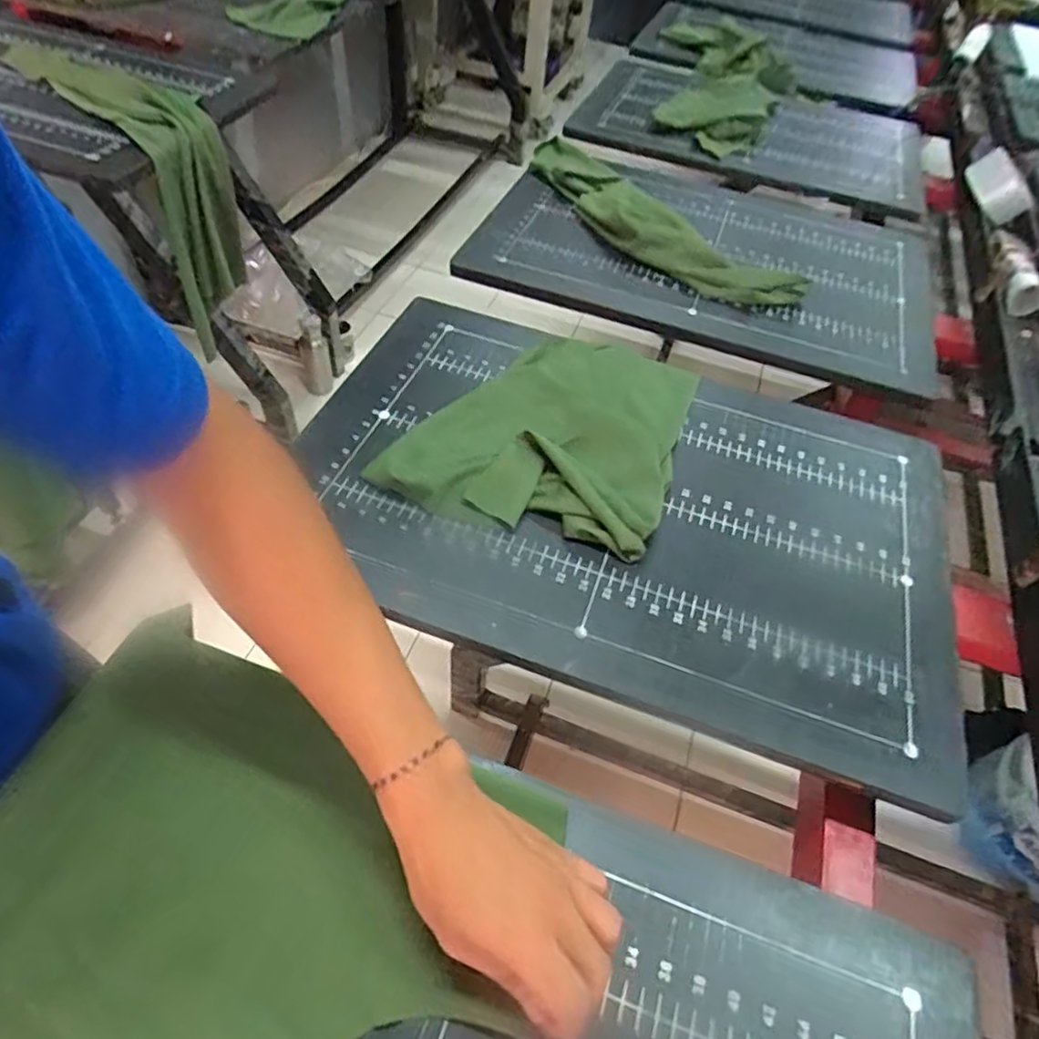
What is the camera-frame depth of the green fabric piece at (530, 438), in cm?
66.2
